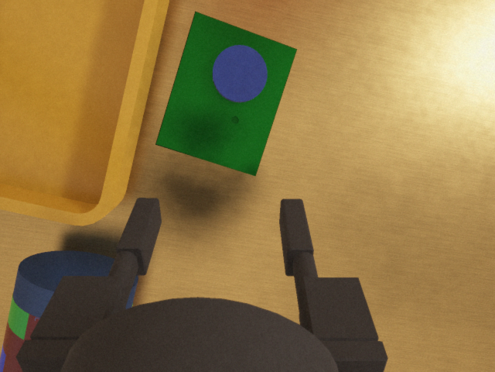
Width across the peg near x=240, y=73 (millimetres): 31 mm
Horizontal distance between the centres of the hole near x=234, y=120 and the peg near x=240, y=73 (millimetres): 26 mm
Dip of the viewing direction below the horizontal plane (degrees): 80 deg
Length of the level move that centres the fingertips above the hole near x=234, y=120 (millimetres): 43 mm
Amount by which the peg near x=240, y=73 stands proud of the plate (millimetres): 7 mm
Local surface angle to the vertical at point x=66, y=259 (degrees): 0 deg
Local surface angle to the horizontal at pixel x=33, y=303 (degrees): 25 deg
